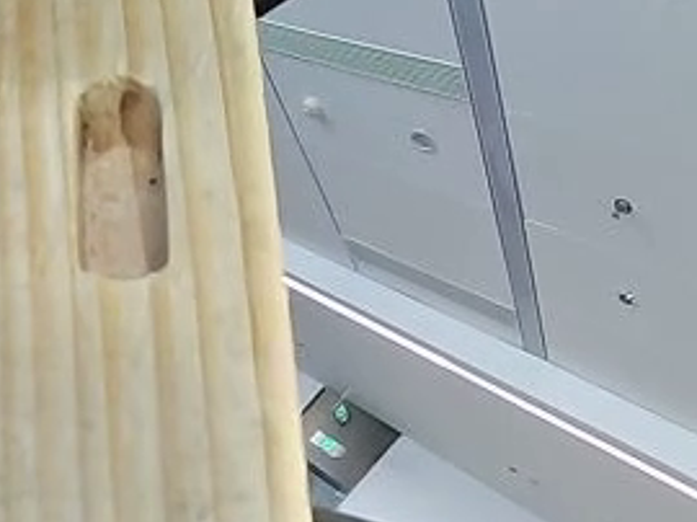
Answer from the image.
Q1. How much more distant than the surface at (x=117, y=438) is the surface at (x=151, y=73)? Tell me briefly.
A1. 2.8 cm.

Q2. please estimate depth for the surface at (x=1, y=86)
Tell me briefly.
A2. Approximately 10.7 cm.

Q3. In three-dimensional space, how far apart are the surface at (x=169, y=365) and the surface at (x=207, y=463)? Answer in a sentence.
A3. I get 1.3 cm.

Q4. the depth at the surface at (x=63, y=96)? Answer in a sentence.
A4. Its depth is about 10.8 cm.

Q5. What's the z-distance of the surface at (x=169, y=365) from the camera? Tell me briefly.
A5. Looks like 9.0 cm.

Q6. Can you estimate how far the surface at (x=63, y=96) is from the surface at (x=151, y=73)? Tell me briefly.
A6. About 1.2 cm, straight-line.

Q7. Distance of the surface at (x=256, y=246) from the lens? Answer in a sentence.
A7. Its depth is about 10.1 cm.

